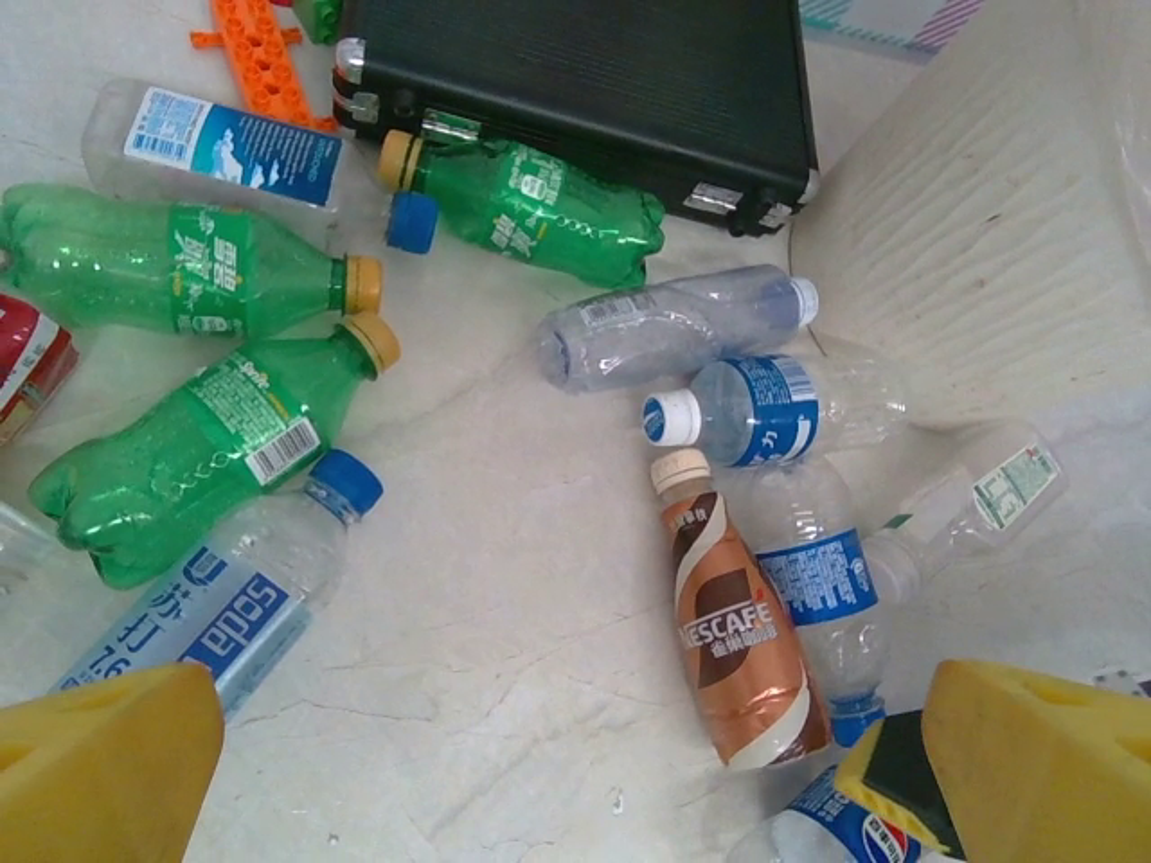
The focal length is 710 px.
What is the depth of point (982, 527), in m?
0.41
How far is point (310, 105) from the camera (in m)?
0.41
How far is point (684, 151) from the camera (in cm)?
41.6
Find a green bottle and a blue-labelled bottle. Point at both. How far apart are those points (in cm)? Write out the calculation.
Green bottle: at (133, 495), depth ≈ 27.6 cm
Blue-labelled bottle: at (238, 601), depth ≈ 27.3 cm
Gap in the image plane ≈ 5.9 cm
Depth gap = 27.6 − 27.3 = 0.3 cm
Straight-line distance = √(gap in the image plane² + depth gap²) = √(5.9² + 0.3²) = 5.9 cm
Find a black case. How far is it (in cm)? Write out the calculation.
Position in the image: (673, 97)
Edge pixels: (337, 117), (810, 117)
Size in the image = 810 − 337 = 473 px
Physical size ≈ 29.6 cm
Depth = focal length × physical size / size in the image = 710 × 29.6 / 473 = 44.4 cm
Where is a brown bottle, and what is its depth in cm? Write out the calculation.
Position in the image: (758, 700)
Edge pixels: (670, 455), (781, 763)
Size in the image = √((781 − 670)² + (763 − 455)²) = 327 px
Physical size ≈ 16.0 cm
Depth = focal length × physical size / size in the image = 710 × 16.0 / 327 = 34.7 cm
